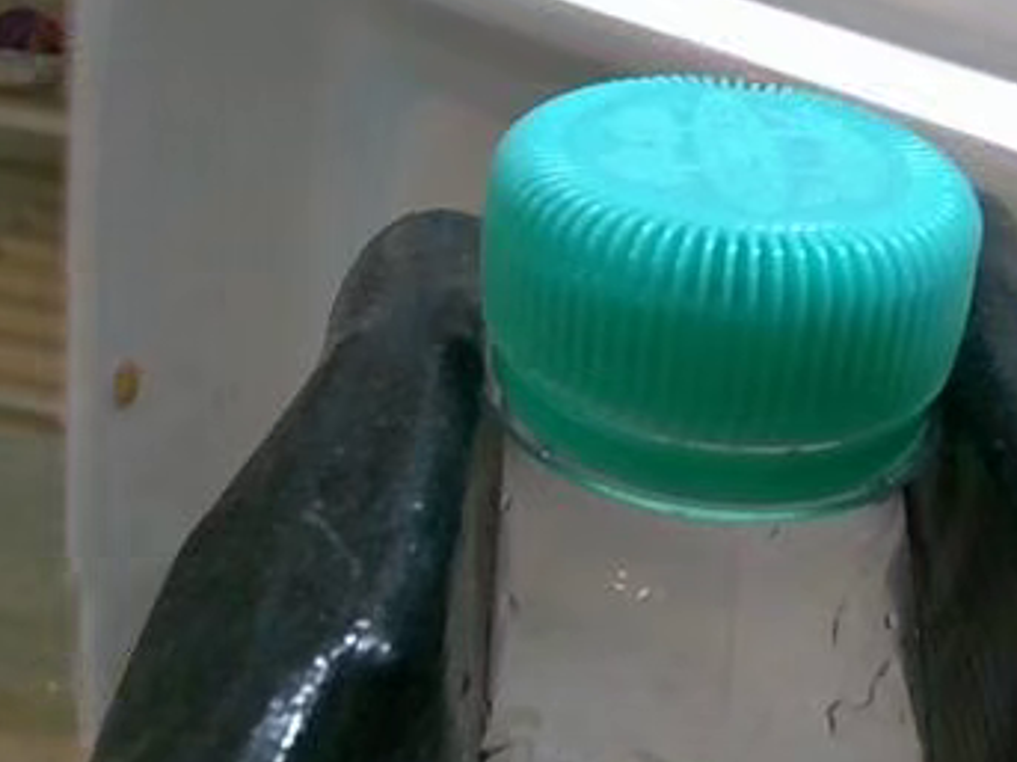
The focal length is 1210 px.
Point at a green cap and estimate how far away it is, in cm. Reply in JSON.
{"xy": [727, 268], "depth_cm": 6.2}
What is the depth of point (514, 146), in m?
0.07
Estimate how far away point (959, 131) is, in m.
0.21
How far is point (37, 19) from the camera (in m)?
0.56
